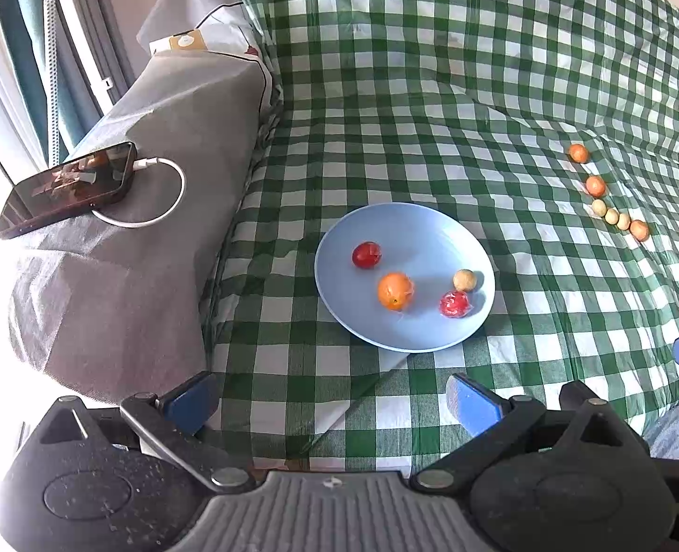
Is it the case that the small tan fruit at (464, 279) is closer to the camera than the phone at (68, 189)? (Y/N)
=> N
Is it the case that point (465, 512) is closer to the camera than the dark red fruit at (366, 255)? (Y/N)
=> Y
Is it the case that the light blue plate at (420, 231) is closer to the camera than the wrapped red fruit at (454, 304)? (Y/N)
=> N
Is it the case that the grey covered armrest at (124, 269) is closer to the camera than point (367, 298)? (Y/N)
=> Y
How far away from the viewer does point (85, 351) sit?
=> approximately 0.195 m
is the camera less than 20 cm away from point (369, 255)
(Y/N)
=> N
